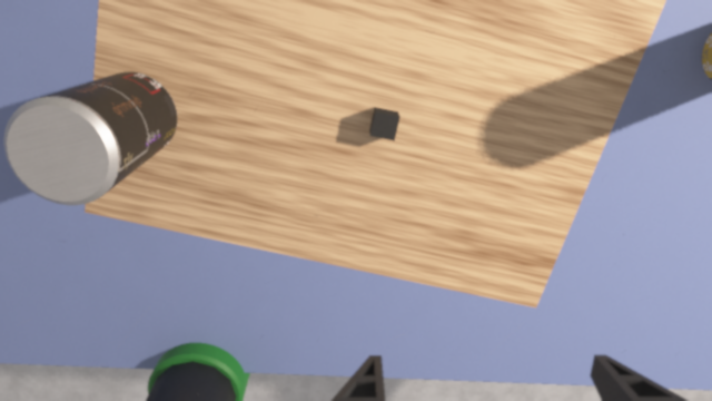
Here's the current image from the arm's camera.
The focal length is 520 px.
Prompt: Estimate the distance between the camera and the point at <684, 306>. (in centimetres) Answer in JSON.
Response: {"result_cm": 48.9}

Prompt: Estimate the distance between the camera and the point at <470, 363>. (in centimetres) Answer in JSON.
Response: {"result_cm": 50.9}

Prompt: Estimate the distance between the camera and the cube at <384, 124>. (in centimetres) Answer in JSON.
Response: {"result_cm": 40.5}

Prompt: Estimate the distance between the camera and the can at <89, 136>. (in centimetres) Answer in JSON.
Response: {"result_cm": 30.1}

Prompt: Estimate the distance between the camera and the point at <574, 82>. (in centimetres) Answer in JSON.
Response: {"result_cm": 41.4}

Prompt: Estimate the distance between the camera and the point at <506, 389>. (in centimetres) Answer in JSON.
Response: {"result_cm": 161.6}

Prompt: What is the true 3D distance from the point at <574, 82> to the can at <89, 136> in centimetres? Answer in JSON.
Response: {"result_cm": 35.0}

